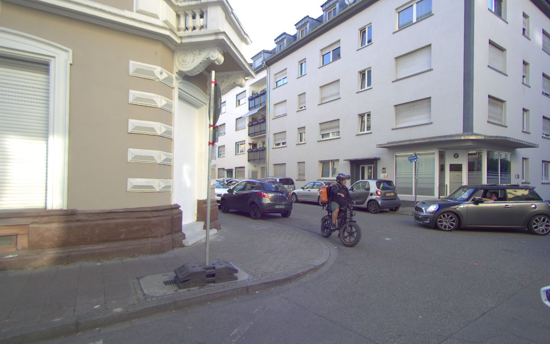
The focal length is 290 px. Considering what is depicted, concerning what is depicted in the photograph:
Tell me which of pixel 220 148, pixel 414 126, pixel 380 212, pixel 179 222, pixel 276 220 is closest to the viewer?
pixel 179 222

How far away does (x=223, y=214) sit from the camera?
11095 mm

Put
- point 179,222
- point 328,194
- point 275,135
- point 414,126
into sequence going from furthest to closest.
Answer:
point 275,135 > point 414,126 > point 328,194 > point 179,222

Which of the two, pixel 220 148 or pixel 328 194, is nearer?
pixel 328 194

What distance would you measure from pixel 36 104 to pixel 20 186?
1.36m

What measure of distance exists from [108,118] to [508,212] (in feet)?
34.7

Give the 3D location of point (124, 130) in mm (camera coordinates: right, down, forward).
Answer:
(-2842, -752, 5453)

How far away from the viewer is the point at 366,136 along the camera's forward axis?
1833 cm

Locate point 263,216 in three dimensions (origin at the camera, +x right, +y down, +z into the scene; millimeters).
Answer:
(-443, 1615, 10921)

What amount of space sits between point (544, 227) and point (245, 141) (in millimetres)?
26721

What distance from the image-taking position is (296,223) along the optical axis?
382 inches

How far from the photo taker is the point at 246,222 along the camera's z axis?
9.52 meters

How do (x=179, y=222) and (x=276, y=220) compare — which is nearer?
(x=179, y=222)

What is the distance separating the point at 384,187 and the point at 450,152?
483cm

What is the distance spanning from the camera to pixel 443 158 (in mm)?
15208

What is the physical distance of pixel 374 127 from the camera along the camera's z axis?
17.8 metres

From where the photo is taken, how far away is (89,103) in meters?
5.14

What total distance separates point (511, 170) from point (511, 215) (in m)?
10.2

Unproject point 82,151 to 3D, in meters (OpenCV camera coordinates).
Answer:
(-3.40, -0.35, 5.09)

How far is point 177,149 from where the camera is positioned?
22.8ft

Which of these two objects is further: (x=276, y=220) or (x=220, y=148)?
(x=220, y=148)

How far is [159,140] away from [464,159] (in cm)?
1922

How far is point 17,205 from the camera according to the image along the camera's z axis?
481 cm
